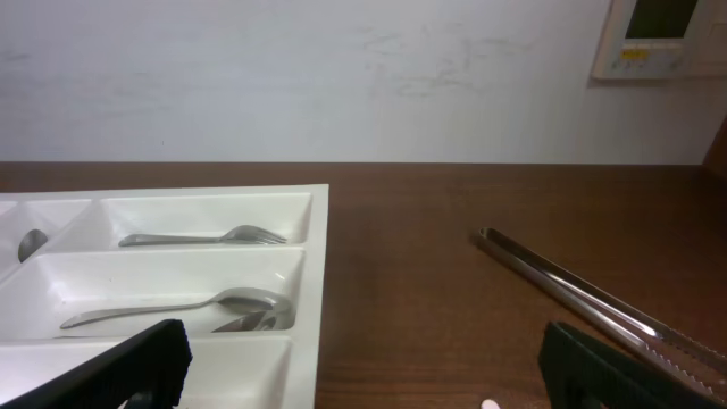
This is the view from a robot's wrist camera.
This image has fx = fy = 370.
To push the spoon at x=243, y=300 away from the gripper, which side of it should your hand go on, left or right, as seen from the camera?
Right.
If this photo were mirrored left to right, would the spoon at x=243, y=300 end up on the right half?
Yes.
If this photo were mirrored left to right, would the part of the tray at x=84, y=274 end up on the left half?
No.
